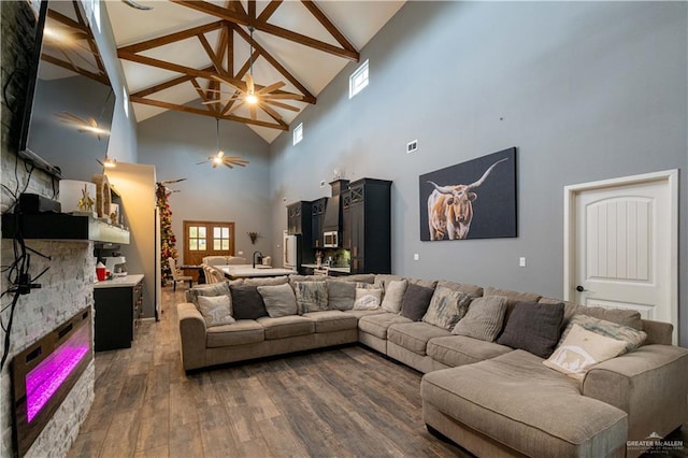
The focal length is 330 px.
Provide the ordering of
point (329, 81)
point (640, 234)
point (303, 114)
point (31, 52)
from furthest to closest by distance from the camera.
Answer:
point (303, 114)
point (329, 81)
point (640, 234)
point (31, 52)

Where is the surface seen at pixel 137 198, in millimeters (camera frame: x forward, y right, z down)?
(5824, -3639, -539)

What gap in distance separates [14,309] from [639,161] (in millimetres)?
4551

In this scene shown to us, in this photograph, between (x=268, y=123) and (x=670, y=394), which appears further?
(x=268, y=123)

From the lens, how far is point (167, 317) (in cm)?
617

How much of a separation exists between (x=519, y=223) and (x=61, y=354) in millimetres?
4462

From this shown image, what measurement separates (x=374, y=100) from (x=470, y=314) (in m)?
4.92

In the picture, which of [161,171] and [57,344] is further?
[161,171]

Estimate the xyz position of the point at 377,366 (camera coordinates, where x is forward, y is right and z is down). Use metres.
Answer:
(3.67, 0.38, 1.52)

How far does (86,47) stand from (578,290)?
478 cm

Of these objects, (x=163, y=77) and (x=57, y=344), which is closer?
(x=57, y=344)

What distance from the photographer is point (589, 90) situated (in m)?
3.31

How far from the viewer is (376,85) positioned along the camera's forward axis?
6.73 m

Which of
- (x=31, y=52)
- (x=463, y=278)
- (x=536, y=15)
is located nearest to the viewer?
(x=31, y=52)

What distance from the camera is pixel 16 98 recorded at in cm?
164

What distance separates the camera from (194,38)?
7875 mm

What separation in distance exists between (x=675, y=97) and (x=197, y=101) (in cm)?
1230

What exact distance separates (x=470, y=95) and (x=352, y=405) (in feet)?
13.8

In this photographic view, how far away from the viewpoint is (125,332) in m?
4.39

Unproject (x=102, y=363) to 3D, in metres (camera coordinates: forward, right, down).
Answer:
(3.82, -2.78, 1.56)

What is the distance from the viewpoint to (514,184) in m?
4.03

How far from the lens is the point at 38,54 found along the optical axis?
1.64 meters

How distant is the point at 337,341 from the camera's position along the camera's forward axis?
4.23m
